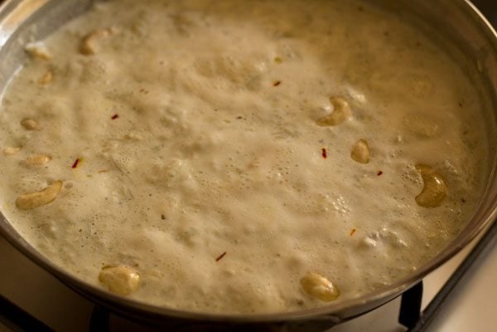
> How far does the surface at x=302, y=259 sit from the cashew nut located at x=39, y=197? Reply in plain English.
Straight-line distance, the cashew nut located at x=39, y=197 to the surface at x=302, y=259: 14.5cm.
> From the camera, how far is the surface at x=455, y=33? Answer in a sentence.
The surface at x=455, y=33 appears at a camera distance of 60.1cm.
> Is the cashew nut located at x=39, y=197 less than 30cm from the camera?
No.
